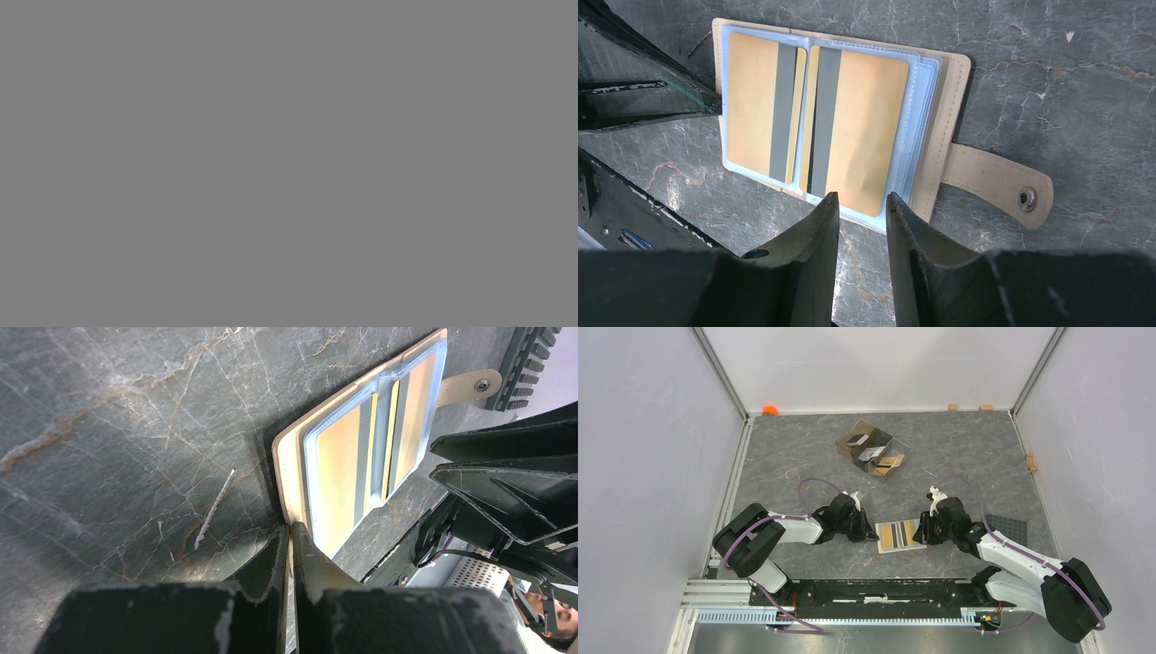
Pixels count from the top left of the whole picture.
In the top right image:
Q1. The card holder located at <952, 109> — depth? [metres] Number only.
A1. 0.138

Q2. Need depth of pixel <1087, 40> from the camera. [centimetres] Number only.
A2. 11.4

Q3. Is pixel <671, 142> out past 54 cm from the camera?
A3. Nope.

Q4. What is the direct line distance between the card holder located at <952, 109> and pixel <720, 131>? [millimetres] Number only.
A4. 165

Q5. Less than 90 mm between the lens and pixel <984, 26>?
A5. Nope.

